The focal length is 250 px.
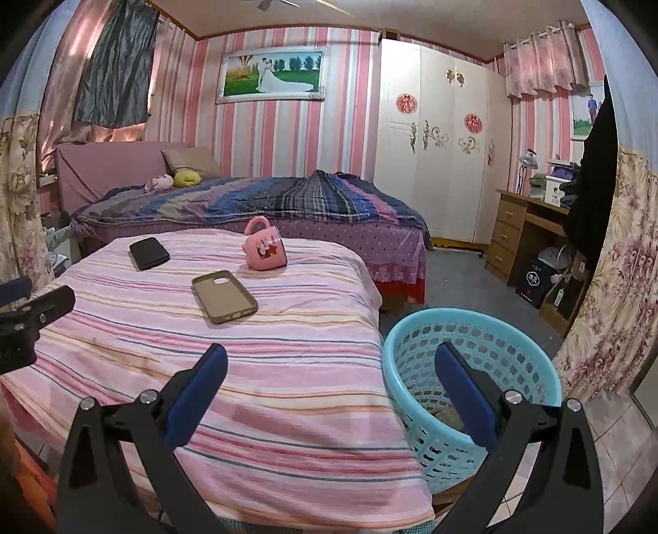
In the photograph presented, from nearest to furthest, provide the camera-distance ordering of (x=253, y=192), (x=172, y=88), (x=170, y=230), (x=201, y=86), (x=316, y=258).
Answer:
1. (x=316, y=258)
2. (x=170, y=230)
3. (x=253, y=192)
4. (x=172, y=88)
5. (x=201, y=86)

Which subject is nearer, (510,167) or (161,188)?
(161,188)

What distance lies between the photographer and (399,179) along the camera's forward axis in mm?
2266

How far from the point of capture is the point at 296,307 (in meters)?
0.358

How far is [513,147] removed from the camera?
2056mm

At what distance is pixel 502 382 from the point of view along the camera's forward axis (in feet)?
1.014

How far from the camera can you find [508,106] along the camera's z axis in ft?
6.169

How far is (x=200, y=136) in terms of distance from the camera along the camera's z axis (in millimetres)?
2579

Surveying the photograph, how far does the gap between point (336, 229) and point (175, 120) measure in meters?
2.833

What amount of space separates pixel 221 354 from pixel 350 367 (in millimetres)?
182

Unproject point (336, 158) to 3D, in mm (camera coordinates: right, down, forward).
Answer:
(82, -1297, 2771)

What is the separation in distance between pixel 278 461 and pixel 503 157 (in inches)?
122.05

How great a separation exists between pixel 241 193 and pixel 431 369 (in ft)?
3.986

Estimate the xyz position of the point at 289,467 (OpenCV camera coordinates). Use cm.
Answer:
(-3.2, 15.5, 15.2)

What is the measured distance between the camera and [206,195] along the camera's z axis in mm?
1225

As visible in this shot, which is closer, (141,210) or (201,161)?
(141,210)

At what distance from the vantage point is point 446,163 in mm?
2191

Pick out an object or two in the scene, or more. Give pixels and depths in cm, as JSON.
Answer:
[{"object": "light blue plastic basket", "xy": [415, 370], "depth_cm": 37.7}]
